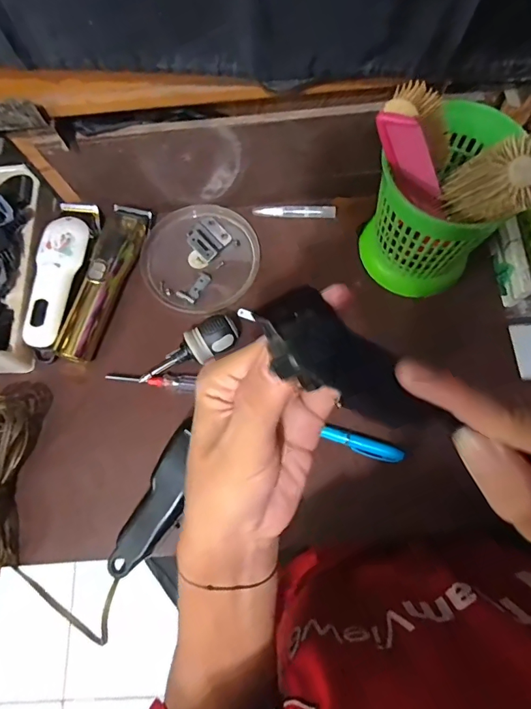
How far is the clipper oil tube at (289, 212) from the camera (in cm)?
49.7
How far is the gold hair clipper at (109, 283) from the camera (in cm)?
46.4
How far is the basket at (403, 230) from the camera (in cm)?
41.2
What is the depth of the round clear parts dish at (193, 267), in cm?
48.3
